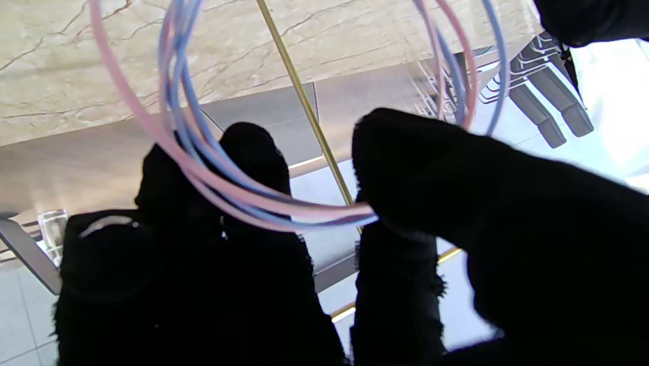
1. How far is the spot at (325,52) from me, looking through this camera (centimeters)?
It's 52 centimeters away.
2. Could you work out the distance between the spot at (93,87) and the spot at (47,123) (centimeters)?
About 8 centimeters apart.
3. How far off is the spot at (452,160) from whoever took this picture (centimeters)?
7 centimeters.
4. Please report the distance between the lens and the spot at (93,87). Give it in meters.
Looks like 0.35 meters.
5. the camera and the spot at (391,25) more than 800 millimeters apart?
nope
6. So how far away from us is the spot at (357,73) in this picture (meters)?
I'd estimate 0.68 meters.
